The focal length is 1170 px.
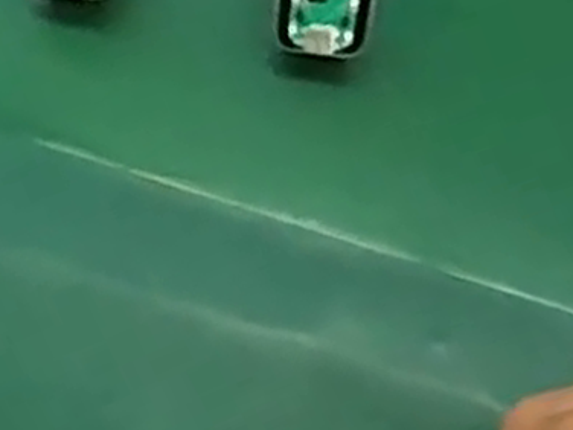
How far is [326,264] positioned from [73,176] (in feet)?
0.387

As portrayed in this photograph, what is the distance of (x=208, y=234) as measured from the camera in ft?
1.628

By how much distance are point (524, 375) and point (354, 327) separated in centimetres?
7.3

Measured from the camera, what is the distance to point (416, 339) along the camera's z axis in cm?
48.9

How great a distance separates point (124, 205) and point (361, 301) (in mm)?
111

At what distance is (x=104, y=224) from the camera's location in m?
0.505

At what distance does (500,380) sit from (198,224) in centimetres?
14.2

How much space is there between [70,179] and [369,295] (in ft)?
0.459

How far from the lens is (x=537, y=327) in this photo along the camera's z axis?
0.481 meters

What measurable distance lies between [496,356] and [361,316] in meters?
0.058

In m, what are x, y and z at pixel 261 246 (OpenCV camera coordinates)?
(-0.011, 0.013, 0.495)

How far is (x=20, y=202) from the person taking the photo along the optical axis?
0.513 meters

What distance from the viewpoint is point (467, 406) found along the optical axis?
0.482 m

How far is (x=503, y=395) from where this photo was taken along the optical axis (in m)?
0.483

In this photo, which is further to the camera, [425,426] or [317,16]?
[317,16]

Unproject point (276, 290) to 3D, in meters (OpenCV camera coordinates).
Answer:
(-0.004, 0.032, 0.490)

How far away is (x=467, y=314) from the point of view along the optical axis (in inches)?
19.20

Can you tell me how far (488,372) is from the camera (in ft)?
1.590

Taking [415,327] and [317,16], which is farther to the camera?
[317,16]

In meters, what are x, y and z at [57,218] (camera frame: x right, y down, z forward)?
(-0.101, 0.002, 0.509)
